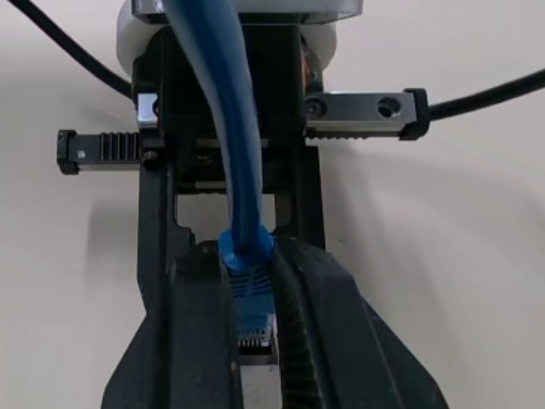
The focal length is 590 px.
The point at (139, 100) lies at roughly 0.148 m from the camera.
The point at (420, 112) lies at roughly 0.158 m from the camera.
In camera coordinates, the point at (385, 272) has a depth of 0.196 m.
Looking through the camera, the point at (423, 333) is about 0.181 m away.
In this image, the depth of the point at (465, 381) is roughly 0.171 m.
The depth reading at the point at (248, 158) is 0.077 m.
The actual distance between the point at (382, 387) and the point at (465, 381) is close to 0.117 m.
